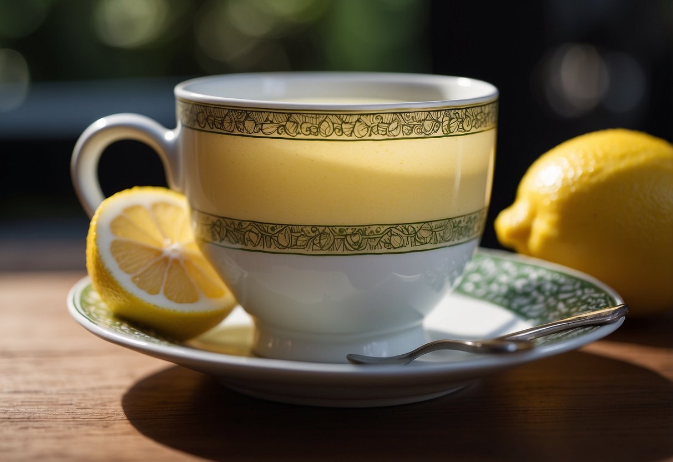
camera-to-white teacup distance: 0.294 m
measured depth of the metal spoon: 0.275 m
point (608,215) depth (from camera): 0.350 m
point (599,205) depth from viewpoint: 0.351 m
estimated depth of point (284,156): 0.293 m
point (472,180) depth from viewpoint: 0.312 m
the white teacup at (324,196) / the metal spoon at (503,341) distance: 0.058 m
